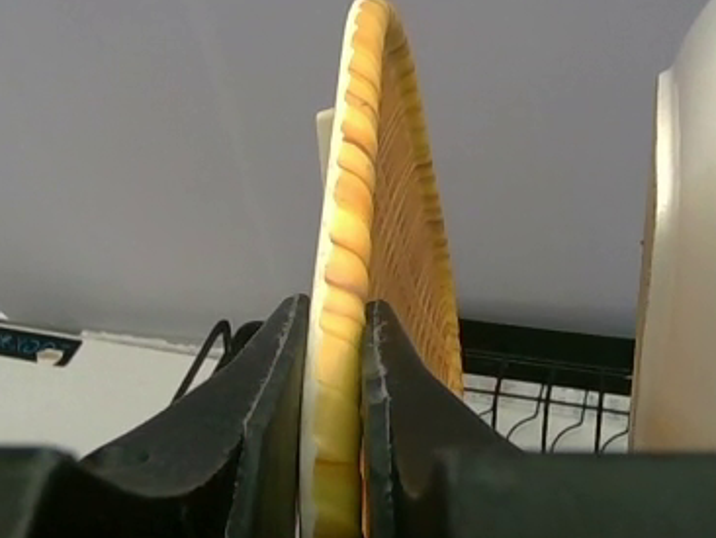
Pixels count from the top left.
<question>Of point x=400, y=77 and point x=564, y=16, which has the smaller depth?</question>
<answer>Point x=400, y=77 is closer to the camera.</answer>
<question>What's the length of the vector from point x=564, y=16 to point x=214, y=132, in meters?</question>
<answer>Looks like 0.272 m.</answer>
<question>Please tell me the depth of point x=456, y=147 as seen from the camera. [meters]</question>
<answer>Roughly 0.528 m from the viewpoint.</answer>
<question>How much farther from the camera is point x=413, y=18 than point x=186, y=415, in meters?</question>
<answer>by 0.378 m</answer>
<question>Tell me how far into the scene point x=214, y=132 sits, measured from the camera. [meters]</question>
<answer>It's 0.578 m away.</answer>
